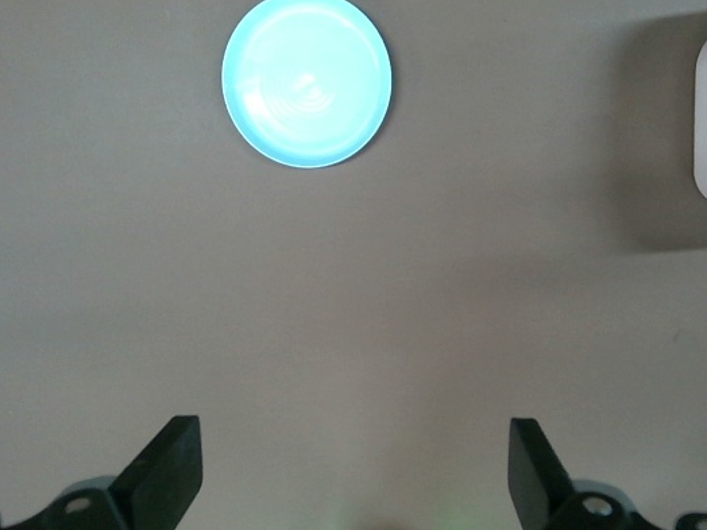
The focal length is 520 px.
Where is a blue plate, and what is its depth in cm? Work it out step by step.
Location: (306, 69)
Endpoints: (223, 79), (390, 79)
Apparent size = 390 - 223 = 167 px
Real size: about 18.3 cm
Depth = focal length * real size / apparent size = 520 * 18.3 / 167 = 57.0 cm
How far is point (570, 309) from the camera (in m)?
0.627
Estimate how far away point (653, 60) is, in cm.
56.3
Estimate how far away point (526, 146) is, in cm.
58.8
